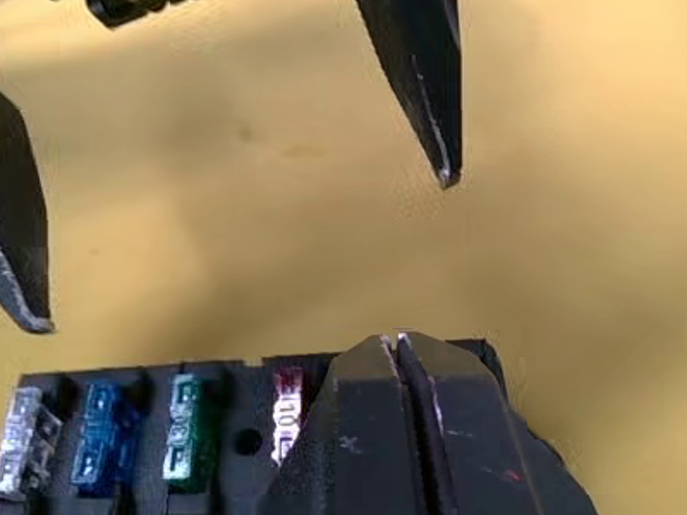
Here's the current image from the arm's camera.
What's the camera's distance to the point at (198, 234)? Round it. Tell me briefly.
0.18 meters or so.
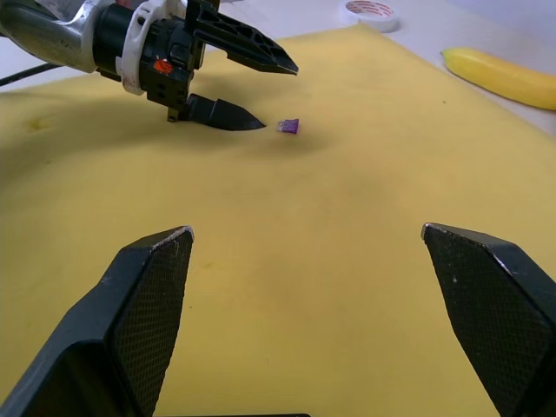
What's the camera's distance to the point at (215, 25)? Round it. Tell me briefly.
0.22 meters or so.
